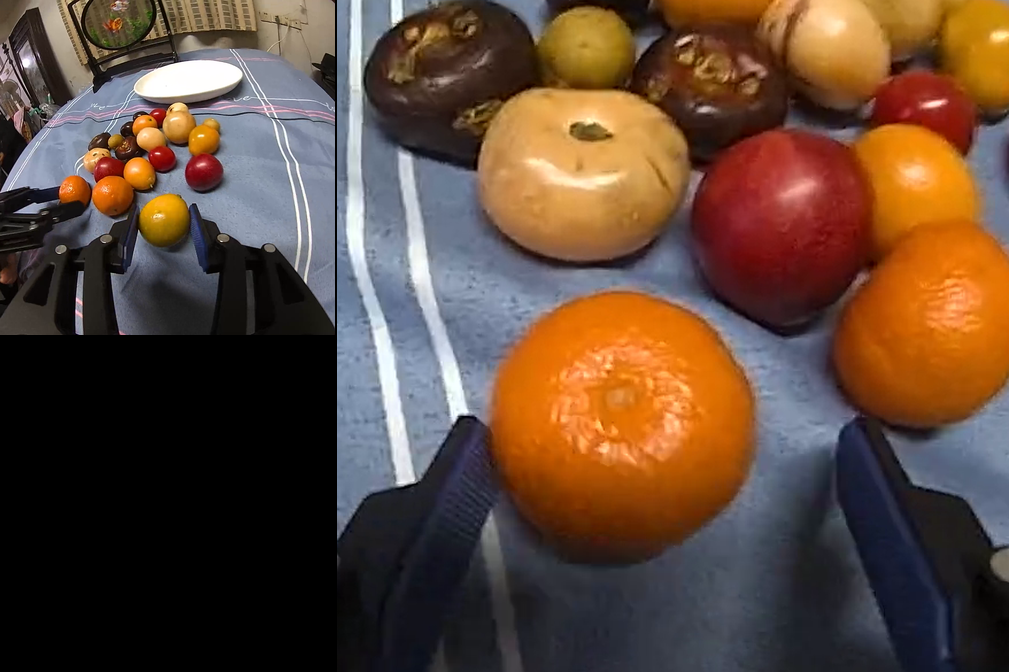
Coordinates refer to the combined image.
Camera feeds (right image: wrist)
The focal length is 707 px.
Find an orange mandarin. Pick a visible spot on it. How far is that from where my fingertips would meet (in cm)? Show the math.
Where the fingertips would meet: pixel (661, 429), depth ≈ 13.1 cm
Orange mandarin: pixel (621, 425), depth ≈ 10.4 cm
Ahead = object depth - fingertip depth = 10.4 - 13.1 = -2.7 cm
Right of the fingertips ≈ -0.6 cm
Down from the fingertips ≈ -0.8 cm
Distance = sqrt(ahead^2 + right^2 + down^2) = sqrt((-2.7)^2 + (-0.6)^2 + (-0.8)^2) = 2.9 cm
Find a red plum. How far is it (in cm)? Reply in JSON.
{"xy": [781, 225], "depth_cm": 13.7}
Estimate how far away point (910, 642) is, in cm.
7.5
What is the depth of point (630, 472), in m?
0.102
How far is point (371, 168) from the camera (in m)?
0.158
